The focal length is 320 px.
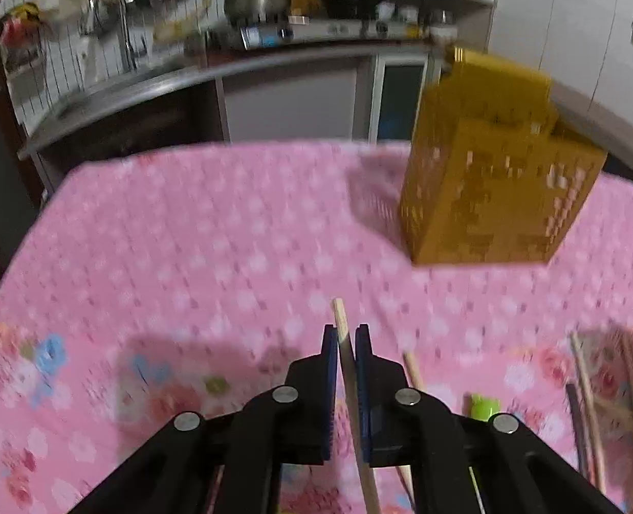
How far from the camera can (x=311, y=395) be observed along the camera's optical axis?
77 millimetres

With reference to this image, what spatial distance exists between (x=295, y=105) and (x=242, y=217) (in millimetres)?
893

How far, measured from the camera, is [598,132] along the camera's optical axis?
0.646 m

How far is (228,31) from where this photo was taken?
0.845 metres

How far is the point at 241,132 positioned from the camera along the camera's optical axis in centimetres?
98.1

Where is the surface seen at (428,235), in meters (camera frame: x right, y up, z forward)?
(0.085, 0.016, 0.229)

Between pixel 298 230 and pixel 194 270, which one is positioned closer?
pixel 194 270

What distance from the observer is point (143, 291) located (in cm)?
23.3

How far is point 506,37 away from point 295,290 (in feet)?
6.017

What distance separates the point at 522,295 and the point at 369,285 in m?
0.137

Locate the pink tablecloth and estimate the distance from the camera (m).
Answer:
(222, 248), 0.265 m

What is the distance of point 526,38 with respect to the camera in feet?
3.508

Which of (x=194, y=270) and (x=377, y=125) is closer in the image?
(x=194, y=270)

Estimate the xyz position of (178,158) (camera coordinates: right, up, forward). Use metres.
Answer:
(-0.185, 0.129, 0.377)

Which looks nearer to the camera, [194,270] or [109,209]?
[194,270]

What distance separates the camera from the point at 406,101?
48.42 inches

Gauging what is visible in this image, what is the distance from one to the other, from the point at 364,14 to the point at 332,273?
1.286 metres

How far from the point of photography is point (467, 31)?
52.33 inches

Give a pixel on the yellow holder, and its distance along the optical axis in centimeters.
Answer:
(494, 187), 19.4 centimeters
